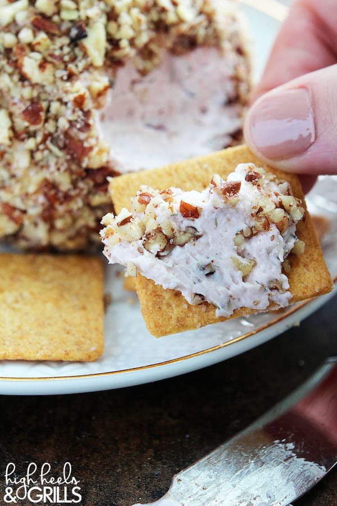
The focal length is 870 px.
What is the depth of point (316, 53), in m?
0.238
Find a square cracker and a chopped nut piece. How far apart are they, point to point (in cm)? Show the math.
Square cracker: at (199, 177), depth ≈ 20.3 cm
Chopped nut piece: at (96, 43), depth ≈ 21.1 cm
Gap in the image plane ≈ 4.1 cm
Depth gap = 21.1 - 20.3 = 0.8 cm
Total distance = √(gap in the image plane² + depth gap²) = √(4.1² + 0.8²) = 4.2 cm
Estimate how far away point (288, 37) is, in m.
0.242
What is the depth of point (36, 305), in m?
0.212
